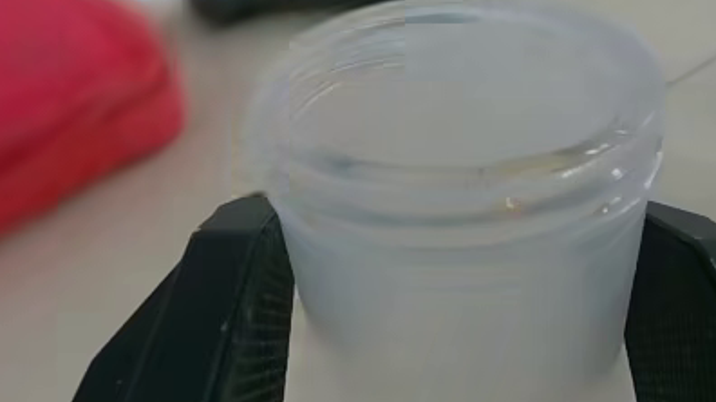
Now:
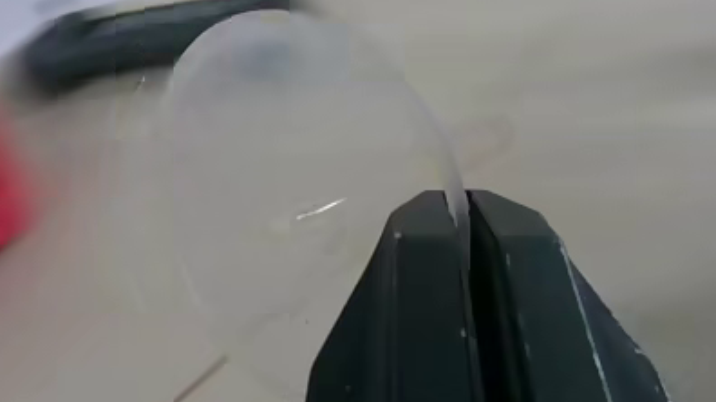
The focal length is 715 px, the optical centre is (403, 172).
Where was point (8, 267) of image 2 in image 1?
[155, 171]
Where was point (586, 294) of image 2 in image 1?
on the gripper
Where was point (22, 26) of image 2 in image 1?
out of view
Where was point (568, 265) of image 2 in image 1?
on the gripper
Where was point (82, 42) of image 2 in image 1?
out of view
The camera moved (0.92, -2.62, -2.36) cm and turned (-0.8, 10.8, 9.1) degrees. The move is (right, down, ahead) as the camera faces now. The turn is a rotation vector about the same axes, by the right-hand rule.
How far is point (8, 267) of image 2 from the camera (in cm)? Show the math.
In image 1: (155, 171)
Lens distortion: small
With the camera's turn undone = (155, 171) rotated by (0.8, -10.8, -9.1) degrees = (-5, 215)
Parallax in y = 215 − 267 = -52 px
Pixels from centre = 215 − 172 = 43 px
Depth = (focal length × move down − pixels from centre × move ahead) / parallax = (715 × (-2.62) − 43 × (-2.36)) / (-52) = (-1873.3 − (-101.48)) / (-52) = -1771.82 / (-52) = 34.1 cm
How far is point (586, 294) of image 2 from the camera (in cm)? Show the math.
In image 1: it moves with the camera, so can't triangulate
Depth ≈ 7.1 cm
